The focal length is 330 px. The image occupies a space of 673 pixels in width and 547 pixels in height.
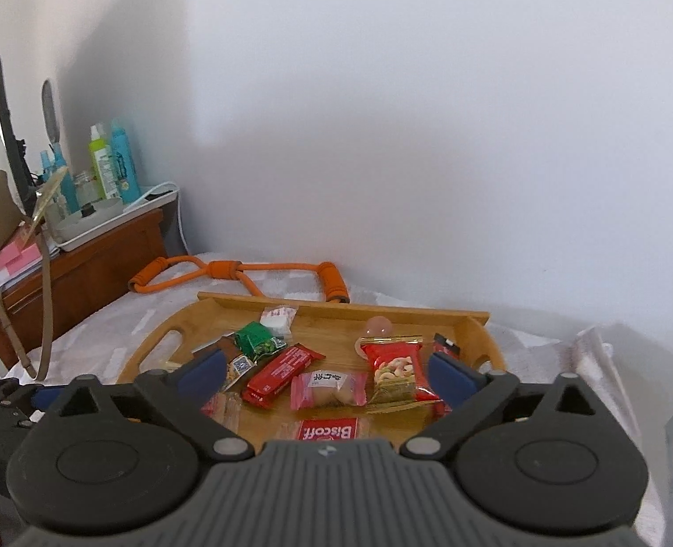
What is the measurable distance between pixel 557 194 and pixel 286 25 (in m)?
0.421

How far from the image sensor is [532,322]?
382mm

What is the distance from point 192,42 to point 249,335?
1.778ft

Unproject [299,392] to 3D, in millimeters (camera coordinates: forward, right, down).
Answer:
(272, -31, 103)

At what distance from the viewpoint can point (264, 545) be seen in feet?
0.110

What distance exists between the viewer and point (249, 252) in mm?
629

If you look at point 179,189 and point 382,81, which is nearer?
point 382,81

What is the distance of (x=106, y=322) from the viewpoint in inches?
17.20

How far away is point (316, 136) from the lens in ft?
1.441

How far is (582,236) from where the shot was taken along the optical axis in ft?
1.004

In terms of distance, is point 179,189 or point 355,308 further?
point 179,189

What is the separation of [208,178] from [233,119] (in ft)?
0.481

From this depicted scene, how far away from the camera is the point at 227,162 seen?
553mm

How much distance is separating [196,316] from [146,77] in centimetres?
59.3

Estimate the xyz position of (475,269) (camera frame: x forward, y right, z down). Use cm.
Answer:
(40.3, 18.0, -0.6)

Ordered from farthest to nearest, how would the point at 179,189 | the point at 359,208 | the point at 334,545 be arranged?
1. the point at 179,189
2. the point at 359,208
3. the point at 334,545

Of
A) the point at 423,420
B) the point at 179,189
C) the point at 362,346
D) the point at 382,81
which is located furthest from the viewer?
the point at 179,189

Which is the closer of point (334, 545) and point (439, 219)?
point (334, 545)

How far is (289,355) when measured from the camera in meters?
0.320

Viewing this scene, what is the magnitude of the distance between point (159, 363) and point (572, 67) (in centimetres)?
55.3

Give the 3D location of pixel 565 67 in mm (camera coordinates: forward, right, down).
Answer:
(234, 244, -218)

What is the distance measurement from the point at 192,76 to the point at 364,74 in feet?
1.175

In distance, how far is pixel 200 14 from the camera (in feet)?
1.393
